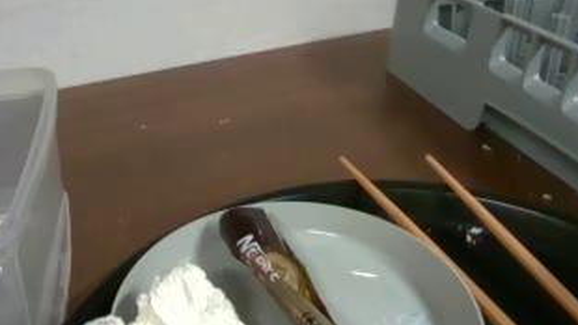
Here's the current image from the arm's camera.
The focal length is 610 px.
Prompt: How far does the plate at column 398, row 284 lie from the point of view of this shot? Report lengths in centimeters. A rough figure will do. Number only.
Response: 35

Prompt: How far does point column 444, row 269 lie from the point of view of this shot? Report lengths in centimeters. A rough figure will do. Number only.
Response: 34

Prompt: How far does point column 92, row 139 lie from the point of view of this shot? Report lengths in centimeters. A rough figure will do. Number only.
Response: 51

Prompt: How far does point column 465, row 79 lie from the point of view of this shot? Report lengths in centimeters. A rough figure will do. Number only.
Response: 52

